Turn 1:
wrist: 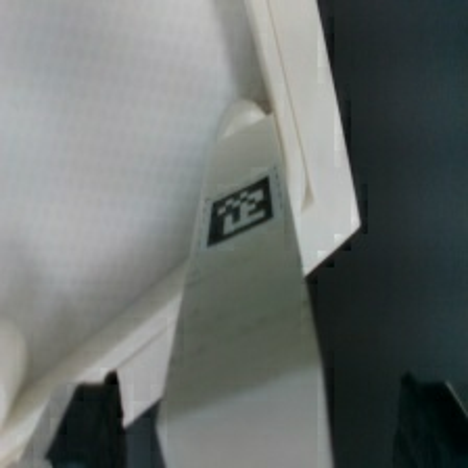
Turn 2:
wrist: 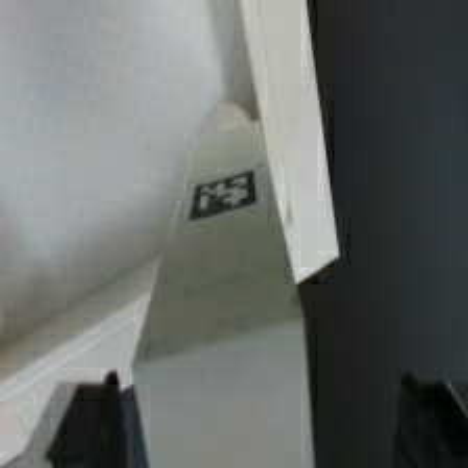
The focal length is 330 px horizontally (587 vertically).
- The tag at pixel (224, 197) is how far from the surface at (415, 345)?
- approximately 19.6 cm
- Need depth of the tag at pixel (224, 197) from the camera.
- approximately 9.9 cm
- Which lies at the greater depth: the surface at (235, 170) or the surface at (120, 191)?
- the surface at (120, 191)
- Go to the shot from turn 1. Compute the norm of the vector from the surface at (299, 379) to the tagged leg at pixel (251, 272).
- approximately 2.3 cm
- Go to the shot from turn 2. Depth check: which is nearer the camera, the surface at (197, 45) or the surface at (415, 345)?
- the surface at (197, 45)
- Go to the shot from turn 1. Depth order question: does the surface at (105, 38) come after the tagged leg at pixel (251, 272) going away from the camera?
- yes
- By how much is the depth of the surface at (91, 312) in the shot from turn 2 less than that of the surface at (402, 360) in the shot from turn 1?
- 4.7 cm
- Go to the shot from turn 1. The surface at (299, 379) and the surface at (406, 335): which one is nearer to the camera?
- the surface at (299, 379)
